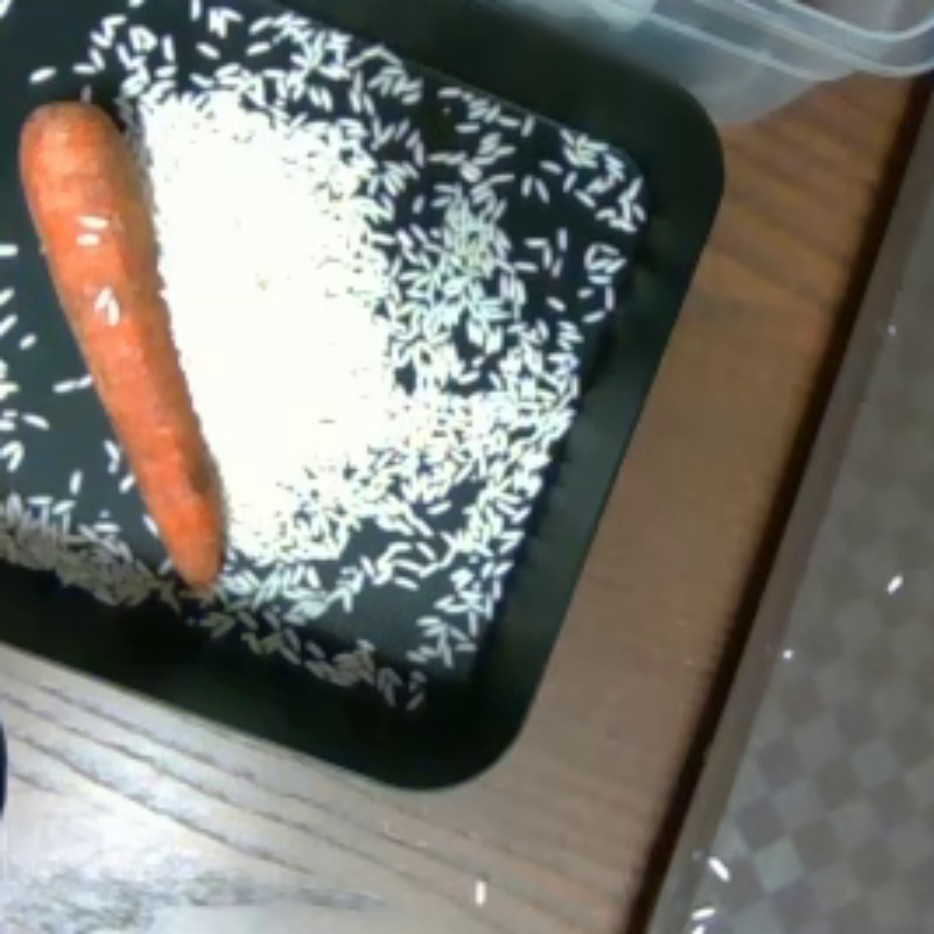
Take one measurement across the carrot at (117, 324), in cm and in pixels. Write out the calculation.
Actual size: about 12.2 cm
Edge pixels: (63, 105), (179, 570)
Apparent size = sqrt((179 - 63)^2 + (570 - 105)^2) = 479 px
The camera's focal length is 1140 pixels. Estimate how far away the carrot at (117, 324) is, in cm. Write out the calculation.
Depth = focal length * actual size / apparent size = 1140 * 12.2 / 479 = 29.0 cm
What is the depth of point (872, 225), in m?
0.341
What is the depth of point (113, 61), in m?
0.313
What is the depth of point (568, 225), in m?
0.326
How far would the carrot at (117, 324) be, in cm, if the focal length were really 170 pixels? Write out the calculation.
Depth = focal length * actual size / apparent size = 170 * 12.2 / 479 = 4.3 cm
